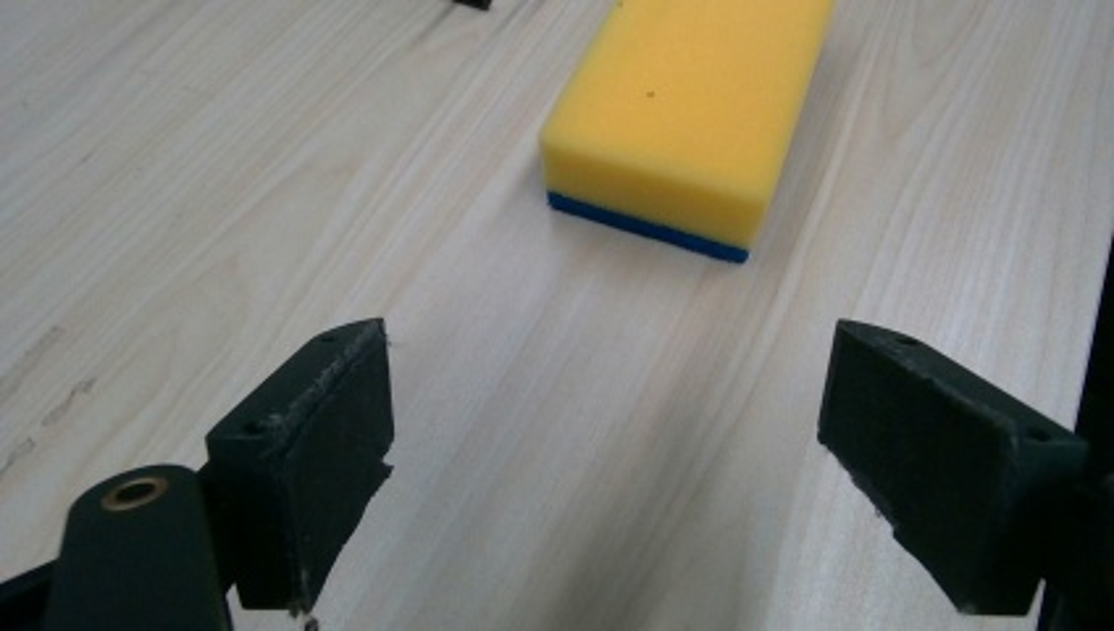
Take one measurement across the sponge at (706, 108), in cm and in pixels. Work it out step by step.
Real span ≈ 6.6 cm
Endpoints: (580, 67), (790, 136)
Span in pixels = √((790 - 580)² + (136 - 67)²) = 221 px
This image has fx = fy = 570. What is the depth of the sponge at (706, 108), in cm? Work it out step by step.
Depth = focal length × real span / span in pixels = 570 × 6.6 / 221 = 17.0 cm
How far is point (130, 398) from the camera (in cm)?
17.7
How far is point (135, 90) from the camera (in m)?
0.24
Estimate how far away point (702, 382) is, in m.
0.16
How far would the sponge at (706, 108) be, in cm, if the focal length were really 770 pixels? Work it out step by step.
Depth = focal length × real span / span in pixels = 770 × 6.6 / 221 = 23.0 cm
